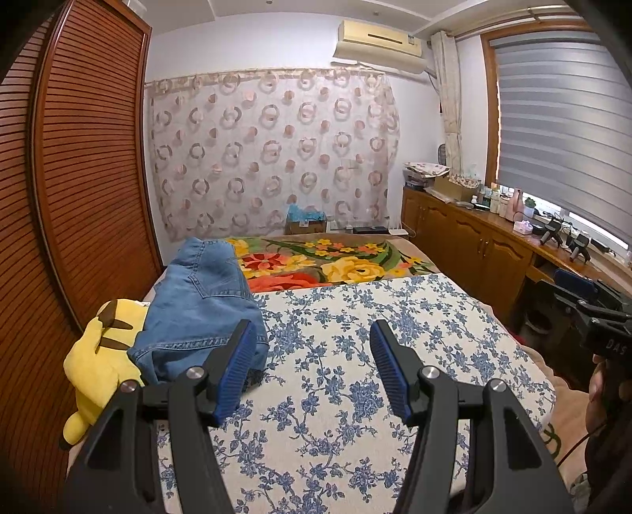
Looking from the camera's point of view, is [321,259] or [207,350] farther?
[321,259]

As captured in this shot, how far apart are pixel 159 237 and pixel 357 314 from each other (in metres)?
2.213

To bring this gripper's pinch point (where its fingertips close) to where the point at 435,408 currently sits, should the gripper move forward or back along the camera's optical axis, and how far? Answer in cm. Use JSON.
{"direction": "back", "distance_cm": 7.2}

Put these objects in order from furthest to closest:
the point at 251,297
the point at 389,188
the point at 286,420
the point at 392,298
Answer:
1. the point at 389,188
2. the point at 392,298
3. the point at 251,297
4. the point at 286,420

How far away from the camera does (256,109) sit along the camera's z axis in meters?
1.708

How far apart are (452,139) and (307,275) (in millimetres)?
1852

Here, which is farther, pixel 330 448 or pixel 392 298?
pixel 392 298

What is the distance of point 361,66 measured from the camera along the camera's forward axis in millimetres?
1646

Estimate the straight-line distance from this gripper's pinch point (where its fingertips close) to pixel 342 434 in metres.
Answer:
0.220

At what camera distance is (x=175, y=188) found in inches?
72.19

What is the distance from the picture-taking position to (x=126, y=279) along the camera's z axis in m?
0.827

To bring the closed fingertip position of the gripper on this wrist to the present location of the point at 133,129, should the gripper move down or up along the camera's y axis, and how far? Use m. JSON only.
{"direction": "up", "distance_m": 0.687}

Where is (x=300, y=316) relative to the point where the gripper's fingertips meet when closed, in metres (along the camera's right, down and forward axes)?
(-0.027, 0.067, 0.329)

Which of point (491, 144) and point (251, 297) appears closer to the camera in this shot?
point (251, 297)

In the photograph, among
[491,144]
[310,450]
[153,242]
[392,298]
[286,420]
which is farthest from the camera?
[491,144]

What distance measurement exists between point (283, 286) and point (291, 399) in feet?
2.510

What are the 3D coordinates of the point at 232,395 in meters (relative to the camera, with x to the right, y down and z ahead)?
(-0.030, 0.049, 0.077)

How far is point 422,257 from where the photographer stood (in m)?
1.322

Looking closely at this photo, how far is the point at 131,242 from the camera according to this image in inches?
35.05

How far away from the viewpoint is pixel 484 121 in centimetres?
142.1

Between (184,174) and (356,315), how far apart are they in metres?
2.004

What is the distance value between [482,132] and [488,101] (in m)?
0.303

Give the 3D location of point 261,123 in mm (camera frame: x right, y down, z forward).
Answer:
(-449, -1170, 1775)

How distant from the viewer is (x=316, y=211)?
7.194ft

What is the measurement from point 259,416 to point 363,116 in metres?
2.263

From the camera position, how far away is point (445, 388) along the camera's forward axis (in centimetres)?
6.5

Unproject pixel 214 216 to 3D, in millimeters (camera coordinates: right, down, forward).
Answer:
(-898, -418, 2029)
